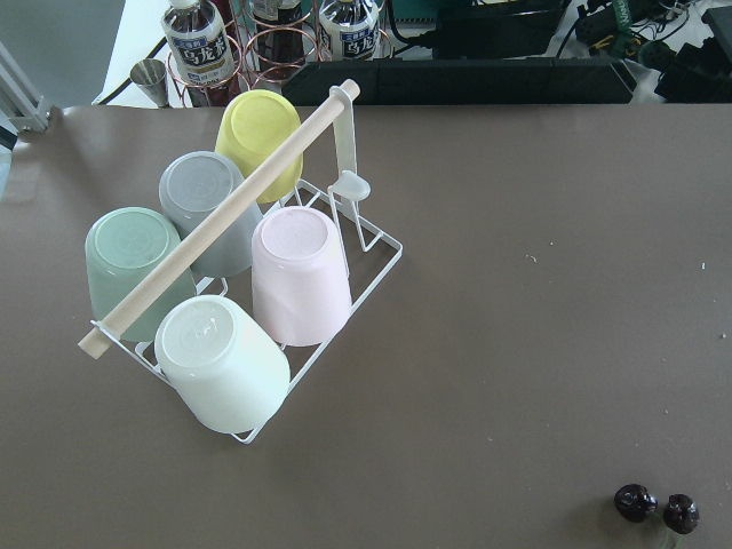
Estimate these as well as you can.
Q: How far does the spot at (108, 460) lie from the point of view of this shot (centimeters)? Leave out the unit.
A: 44
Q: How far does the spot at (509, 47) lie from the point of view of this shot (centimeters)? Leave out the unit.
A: 75
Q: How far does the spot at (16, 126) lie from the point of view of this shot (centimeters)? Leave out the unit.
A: 56
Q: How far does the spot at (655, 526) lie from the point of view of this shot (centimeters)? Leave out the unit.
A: 42
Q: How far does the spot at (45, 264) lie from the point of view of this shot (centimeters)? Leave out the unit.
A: 51
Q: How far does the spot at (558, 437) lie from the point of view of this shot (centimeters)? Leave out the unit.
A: 45
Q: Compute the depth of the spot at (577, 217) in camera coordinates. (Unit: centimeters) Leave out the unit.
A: 54
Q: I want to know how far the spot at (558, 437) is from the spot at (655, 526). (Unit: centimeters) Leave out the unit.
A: 10
